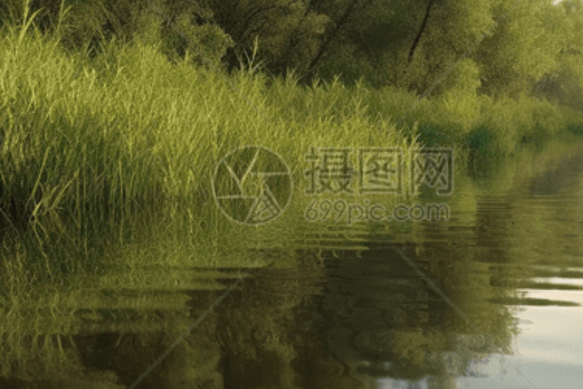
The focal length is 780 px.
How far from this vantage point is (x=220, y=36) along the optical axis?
22.5 metres

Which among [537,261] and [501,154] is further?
[501,154]

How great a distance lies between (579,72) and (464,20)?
36228 millimetres

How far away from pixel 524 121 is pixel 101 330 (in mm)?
33219

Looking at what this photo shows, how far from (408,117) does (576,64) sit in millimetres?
47886

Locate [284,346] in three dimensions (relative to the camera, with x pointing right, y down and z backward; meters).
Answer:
(-0.03, 0.70, -3.63)

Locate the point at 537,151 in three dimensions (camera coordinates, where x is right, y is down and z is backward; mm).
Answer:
(9046, -1598, -28299)

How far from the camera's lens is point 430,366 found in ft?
11.0

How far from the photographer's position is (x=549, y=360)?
11.2 ft

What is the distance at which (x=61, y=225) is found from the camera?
736cm

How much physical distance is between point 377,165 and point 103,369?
9.62m

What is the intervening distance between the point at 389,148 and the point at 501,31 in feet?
77.9

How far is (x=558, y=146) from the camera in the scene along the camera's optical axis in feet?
109

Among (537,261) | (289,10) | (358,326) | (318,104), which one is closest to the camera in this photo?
(358,326)

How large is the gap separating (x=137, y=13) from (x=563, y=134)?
1491 inches

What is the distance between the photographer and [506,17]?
33.5 meters

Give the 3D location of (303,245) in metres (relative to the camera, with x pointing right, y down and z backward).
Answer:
(0.11, 0.43, -6.62)

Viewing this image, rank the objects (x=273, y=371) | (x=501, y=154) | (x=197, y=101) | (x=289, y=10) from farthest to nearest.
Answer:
(x=289, y=10) → (x=501, y=154) → (x=197, y=101) → (x=273, y=371)

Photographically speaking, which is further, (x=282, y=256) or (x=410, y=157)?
(x=410, y=157)

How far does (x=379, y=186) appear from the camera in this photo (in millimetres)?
11834

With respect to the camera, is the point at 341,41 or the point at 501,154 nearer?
the point at 501,154

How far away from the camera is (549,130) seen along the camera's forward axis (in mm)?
44066

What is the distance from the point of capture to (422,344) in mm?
3674
